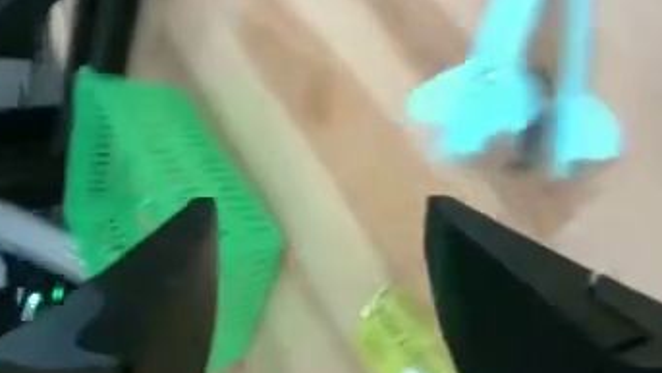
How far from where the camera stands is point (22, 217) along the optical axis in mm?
459

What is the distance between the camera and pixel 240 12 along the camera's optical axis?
29.6 centimetres

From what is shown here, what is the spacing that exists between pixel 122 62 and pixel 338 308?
0.250 m

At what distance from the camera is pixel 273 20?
27.4 cm

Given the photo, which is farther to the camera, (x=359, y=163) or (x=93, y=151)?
(x=93, y=151)

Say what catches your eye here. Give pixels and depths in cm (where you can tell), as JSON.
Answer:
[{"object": "small yellow-green stapler", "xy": [406, 360], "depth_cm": 21.8}, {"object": "light blue staple remover", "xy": [522, 70]}]

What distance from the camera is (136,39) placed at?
1.337 feet

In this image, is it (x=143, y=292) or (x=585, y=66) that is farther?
(x=585, y=66)

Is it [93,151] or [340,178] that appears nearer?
[340,178]

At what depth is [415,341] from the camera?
0.216 meters

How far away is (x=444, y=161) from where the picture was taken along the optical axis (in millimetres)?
208

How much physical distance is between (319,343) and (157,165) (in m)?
0.109

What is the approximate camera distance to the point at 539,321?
7.4 cm

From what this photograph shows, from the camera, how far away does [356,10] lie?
0.230m

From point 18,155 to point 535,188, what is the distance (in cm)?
41.3

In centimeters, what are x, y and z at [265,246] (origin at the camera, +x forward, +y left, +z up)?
(28.4, 3.0, -2.6)

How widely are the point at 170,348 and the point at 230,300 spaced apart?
0.222 m

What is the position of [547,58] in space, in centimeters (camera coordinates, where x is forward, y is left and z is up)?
(17.3, -5.8, 3.5)
